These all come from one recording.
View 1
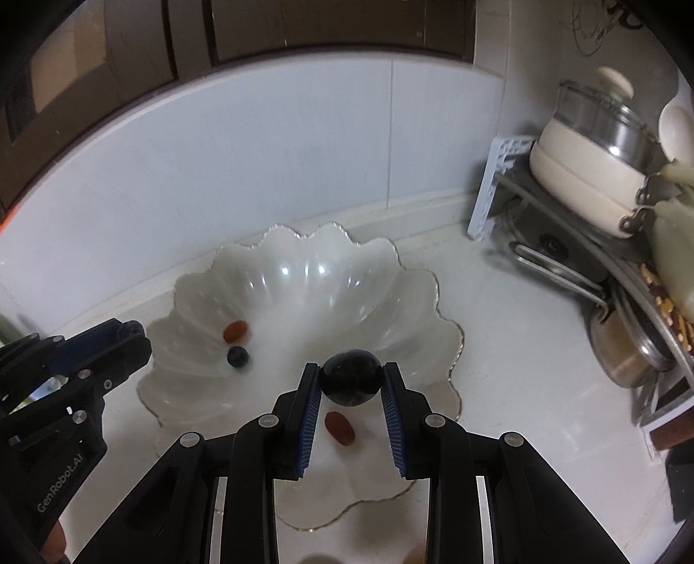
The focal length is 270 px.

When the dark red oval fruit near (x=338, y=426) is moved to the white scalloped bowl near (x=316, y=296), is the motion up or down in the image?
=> up
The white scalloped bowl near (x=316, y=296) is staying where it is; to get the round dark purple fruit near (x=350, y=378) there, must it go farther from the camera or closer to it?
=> farther
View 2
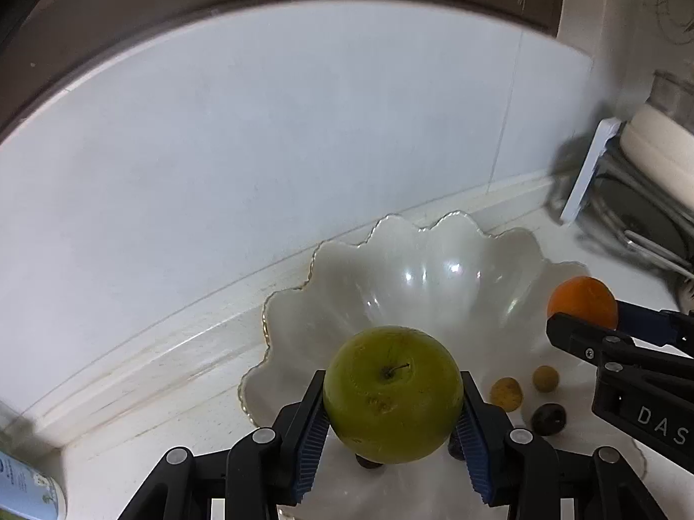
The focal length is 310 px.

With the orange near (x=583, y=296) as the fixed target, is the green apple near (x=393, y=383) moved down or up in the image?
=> up
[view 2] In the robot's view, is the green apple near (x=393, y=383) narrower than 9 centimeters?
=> yep
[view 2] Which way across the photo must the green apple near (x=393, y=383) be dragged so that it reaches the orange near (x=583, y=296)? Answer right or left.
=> right
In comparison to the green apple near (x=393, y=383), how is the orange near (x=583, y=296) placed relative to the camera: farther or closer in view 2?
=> farther
